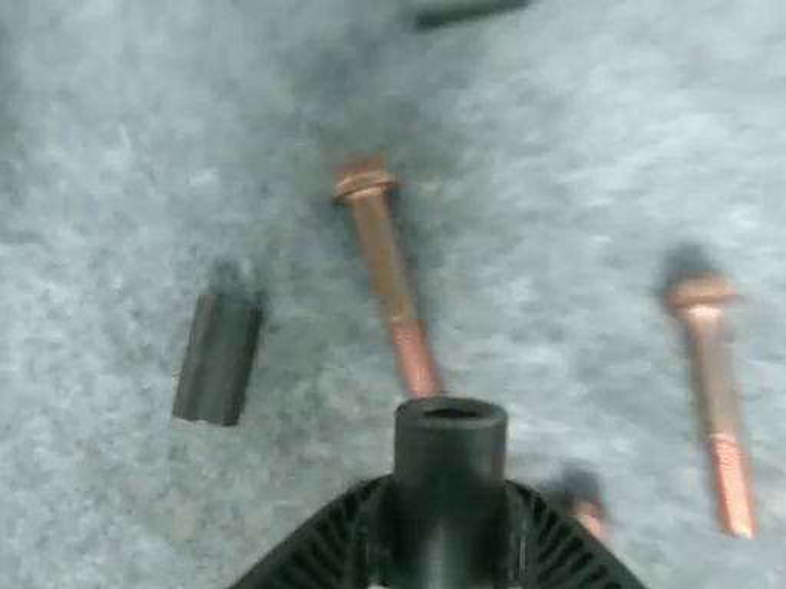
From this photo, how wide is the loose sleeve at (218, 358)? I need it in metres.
0.018 metres
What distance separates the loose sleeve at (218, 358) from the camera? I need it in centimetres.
18.8 centimetres
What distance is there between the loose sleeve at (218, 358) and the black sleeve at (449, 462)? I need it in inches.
4.0 inches
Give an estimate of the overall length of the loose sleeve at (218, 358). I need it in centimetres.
4.7 centimetres
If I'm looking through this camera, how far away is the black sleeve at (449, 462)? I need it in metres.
0.114 metres
